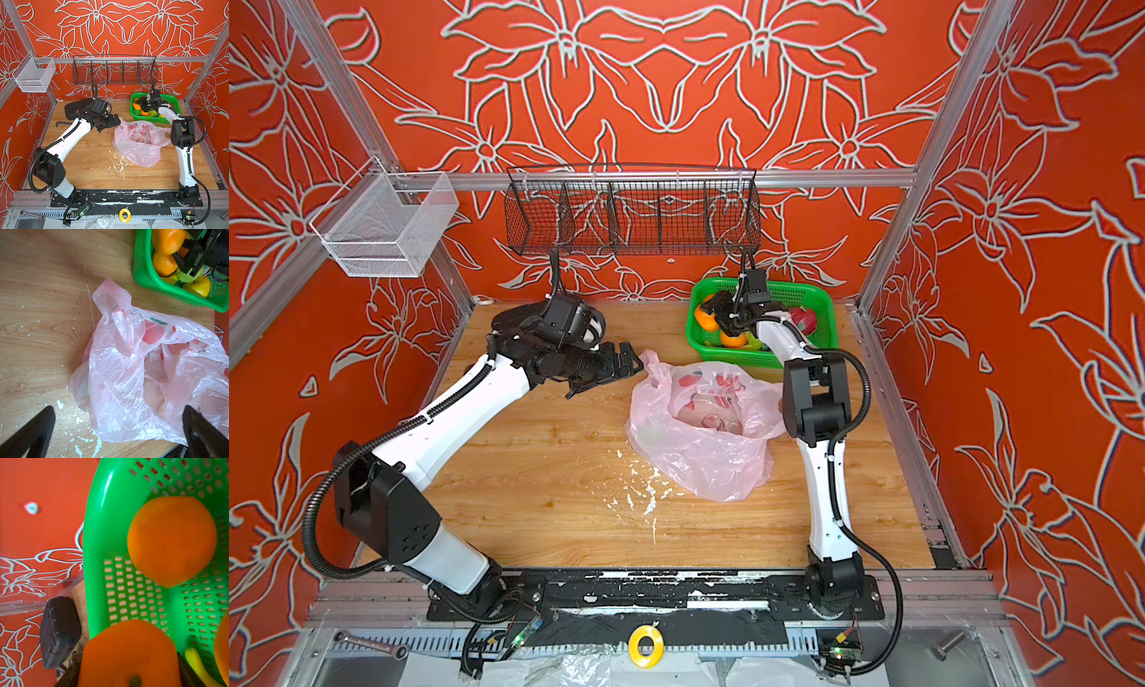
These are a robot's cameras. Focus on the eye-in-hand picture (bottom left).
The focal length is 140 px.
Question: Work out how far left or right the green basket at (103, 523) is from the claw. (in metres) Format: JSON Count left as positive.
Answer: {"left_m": 0.027}

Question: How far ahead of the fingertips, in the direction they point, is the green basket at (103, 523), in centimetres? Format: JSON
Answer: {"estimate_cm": 8.0}

